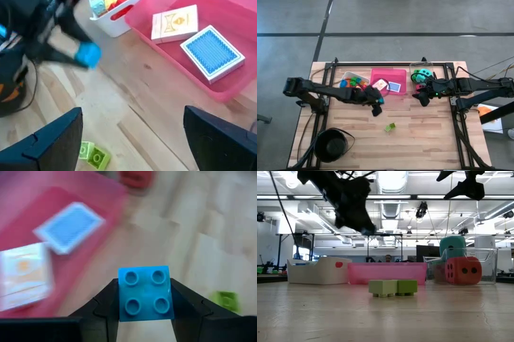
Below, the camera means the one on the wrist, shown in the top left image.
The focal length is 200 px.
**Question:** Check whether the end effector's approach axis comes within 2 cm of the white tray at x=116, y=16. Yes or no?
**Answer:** no

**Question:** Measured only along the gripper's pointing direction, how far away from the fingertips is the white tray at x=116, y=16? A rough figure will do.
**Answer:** 15 in

